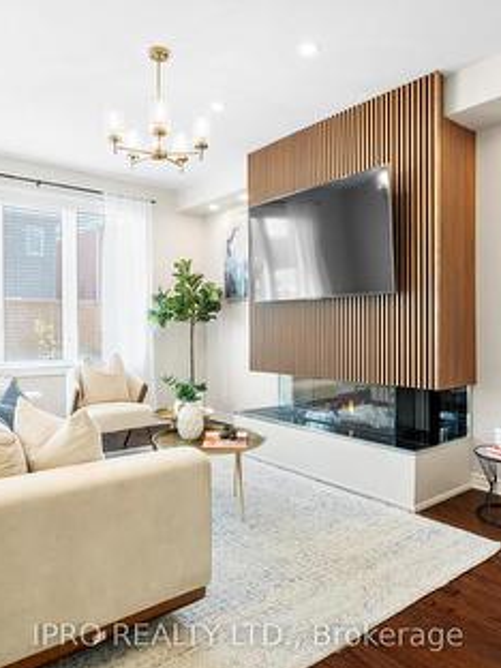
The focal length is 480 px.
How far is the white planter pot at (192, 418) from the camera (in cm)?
313.1
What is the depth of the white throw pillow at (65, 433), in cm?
183.8
